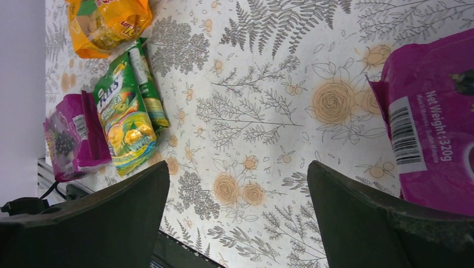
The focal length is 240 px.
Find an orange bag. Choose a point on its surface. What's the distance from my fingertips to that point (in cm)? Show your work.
Where the fingertips would meet: pixel (238, 166), depth ~ 14.9 cm
Orange bag: pixel (109, 22), depth ~ 35.6 cm
Ahead = object depth - fingertip depth = 35.6 - 14.9 = 20.7 cm
Right of the fingertips ~ -19.3 cm
Down from the fingertips ~ -18.9 cm
Straight-line distance = sqrt(ahead**2 + right**2 + down**2) = sqrt(20.7**2 + (-19.3)**2 + (-18.9)**2) = 34.0 cm
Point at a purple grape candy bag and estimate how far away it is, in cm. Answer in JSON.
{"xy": [423, 90], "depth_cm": 14.4}
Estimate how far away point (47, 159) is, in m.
0.654
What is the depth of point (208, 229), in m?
0.341
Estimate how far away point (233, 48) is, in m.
0.301
